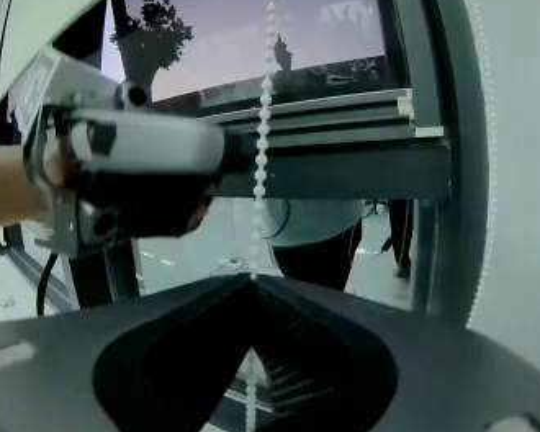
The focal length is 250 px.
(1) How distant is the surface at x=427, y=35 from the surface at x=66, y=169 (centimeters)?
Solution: 37.4 cm.
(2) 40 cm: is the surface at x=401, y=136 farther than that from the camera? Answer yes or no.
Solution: No.
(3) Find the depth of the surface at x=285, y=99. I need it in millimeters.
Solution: 324 mm.
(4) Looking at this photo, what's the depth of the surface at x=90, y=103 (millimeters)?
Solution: 120 mm.
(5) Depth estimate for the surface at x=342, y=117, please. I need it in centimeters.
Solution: 28.3 cm.
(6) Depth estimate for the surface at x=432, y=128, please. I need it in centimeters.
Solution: 24.0 cm.
